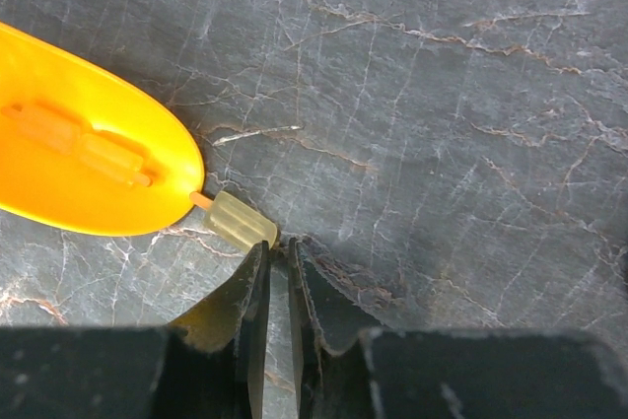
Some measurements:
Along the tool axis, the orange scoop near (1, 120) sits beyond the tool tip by 1.8 inches.
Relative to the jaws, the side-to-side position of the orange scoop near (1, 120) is 4.2 inches left.
